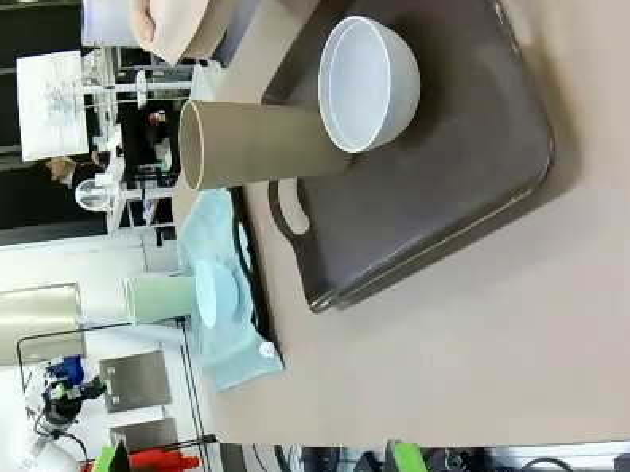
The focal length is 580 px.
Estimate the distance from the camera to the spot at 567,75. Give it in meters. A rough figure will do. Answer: 0.35 metres.
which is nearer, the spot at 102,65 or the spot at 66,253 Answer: The spot at 102,65.
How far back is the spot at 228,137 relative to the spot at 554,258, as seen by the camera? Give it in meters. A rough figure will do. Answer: 0.13 metres.
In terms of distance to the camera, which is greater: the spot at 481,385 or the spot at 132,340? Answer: The spot at 132,340.
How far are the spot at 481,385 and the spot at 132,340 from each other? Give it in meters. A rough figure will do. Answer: 3.95 metres.
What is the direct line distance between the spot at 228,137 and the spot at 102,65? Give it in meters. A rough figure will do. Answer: 2.83 metres.
